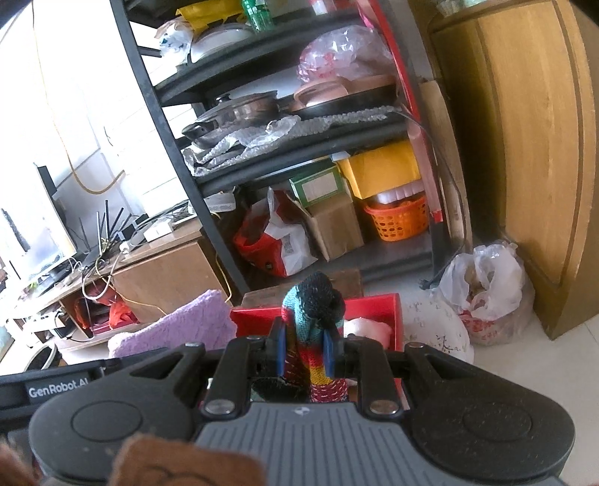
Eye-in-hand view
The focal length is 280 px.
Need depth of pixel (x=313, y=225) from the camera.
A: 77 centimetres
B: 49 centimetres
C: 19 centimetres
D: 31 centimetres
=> A
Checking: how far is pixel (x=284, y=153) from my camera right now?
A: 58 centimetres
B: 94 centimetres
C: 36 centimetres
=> A
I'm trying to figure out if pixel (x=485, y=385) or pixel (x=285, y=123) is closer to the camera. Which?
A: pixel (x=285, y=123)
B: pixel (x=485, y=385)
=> B
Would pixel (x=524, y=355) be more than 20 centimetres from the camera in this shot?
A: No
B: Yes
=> B
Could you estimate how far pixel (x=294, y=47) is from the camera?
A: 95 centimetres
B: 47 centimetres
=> B
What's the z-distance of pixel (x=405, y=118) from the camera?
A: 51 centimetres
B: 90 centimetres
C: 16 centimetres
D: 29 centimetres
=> A
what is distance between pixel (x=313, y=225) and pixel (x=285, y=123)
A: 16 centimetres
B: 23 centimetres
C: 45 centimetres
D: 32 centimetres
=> D
